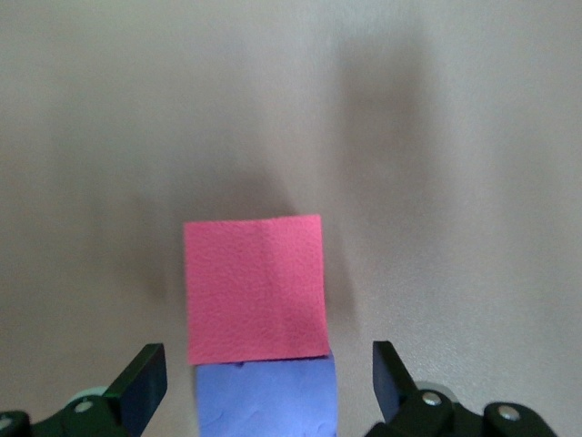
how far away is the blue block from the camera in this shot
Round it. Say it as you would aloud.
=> Fourteen centimetres.
